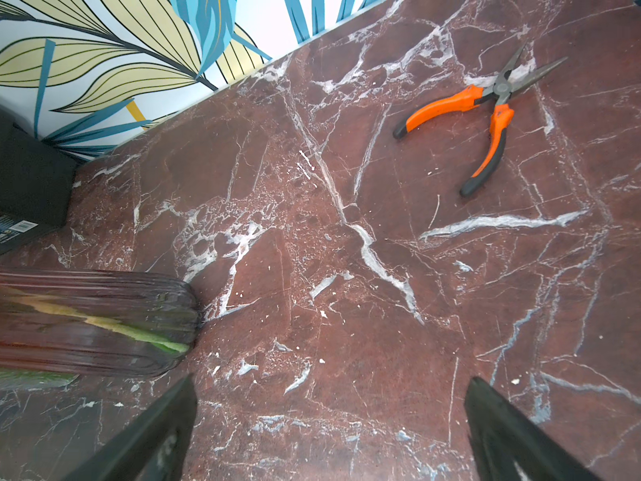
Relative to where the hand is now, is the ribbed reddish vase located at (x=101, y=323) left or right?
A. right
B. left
B. left
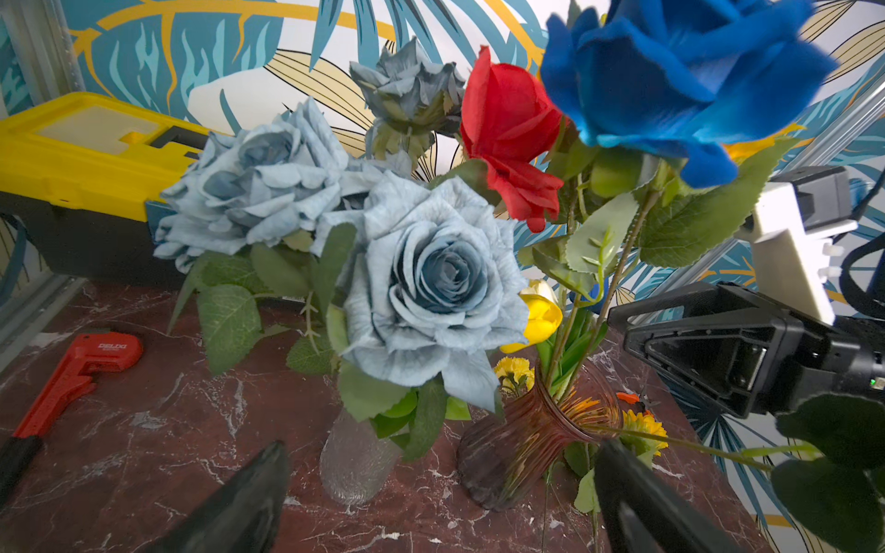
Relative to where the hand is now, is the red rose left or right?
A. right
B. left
A. right
